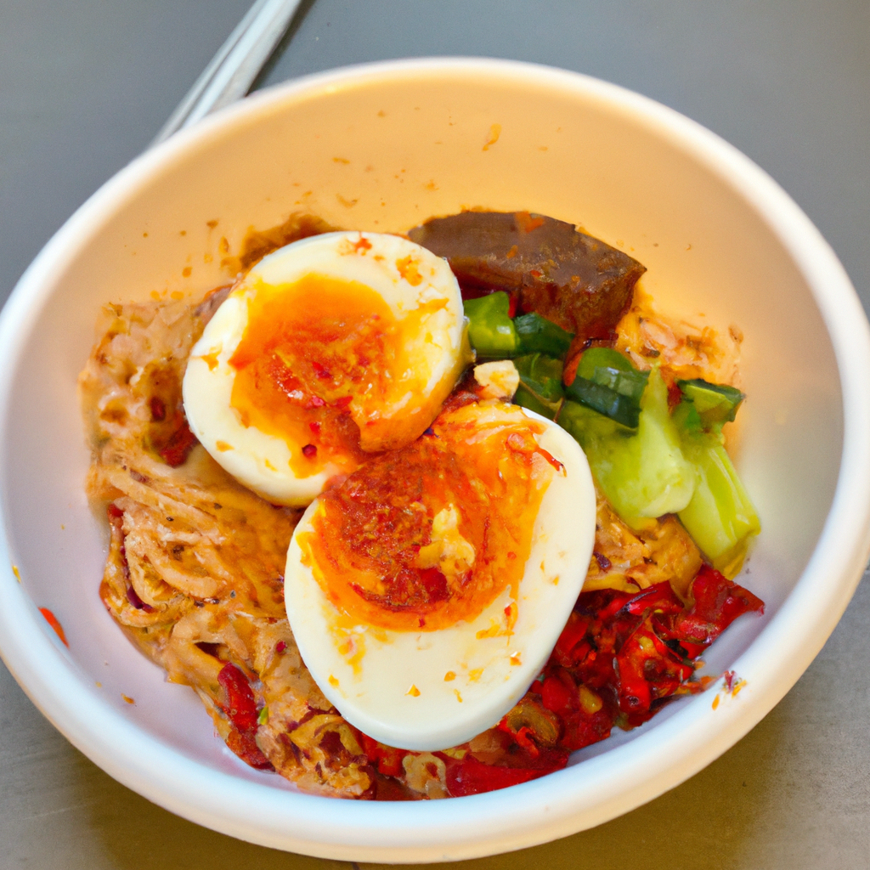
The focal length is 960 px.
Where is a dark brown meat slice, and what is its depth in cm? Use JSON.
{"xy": [537, 267], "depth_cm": 17.8}
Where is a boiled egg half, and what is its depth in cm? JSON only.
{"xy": [443, 573], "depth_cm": 14.8}
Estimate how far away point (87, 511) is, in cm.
16.5
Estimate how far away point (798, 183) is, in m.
0.182
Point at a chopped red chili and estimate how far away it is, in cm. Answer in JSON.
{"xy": [241, 716], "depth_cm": 15.6}
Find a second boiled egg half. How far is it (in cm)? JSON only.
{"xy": [324, 362], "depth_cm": 16.3}
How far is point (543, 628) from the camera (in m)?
0.146
